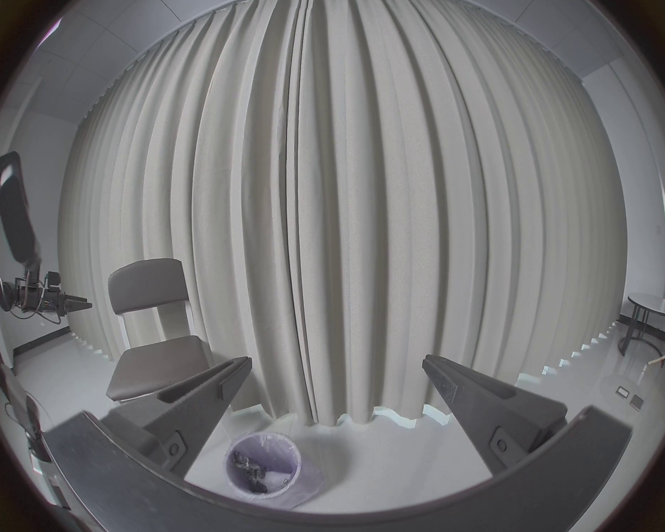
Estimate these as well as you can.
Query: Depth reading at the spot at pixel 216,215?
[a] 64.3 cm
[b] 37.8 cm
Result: [a]
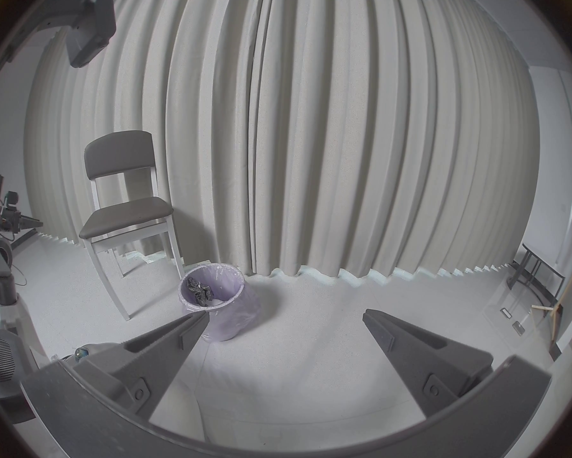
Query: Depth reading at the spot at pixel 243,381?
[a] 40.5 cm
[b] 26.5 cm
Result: [a]
